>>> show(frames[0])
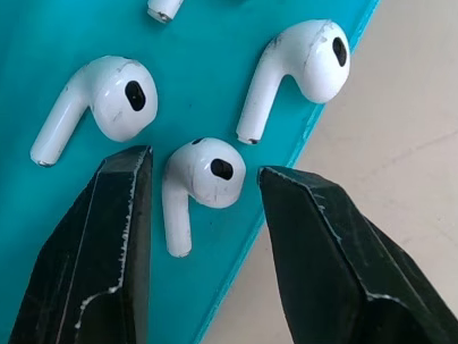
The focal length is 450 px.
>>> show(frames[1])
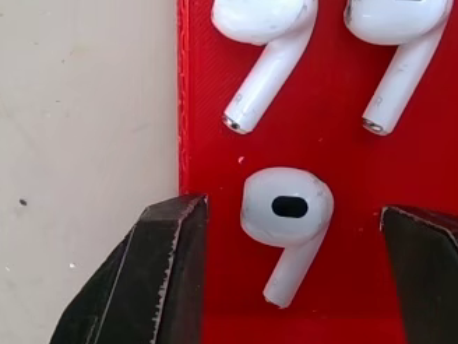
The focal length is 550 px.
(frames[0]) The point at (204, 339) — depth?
11.9 centimeters

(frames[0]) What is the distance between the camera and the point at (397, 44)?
10.6 centimeters

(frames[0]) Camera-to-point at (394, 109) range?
11.1 centimeters

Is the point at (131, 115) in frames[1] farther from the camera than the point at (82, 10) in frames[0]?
yep

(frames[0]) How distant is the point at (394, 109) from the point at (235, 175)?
4.3 centimeters

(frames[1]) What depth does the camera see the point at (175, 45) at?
10.7 centimeters

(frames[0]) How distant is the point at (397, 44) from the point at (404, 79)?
0.8 centimeters

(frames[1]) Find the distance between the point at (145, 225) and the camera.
9.3 centimeters

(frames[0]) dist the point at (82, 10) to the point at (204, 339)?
8.6 centimeters

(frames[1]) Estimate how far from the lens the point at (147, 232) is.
9.0 centimeters

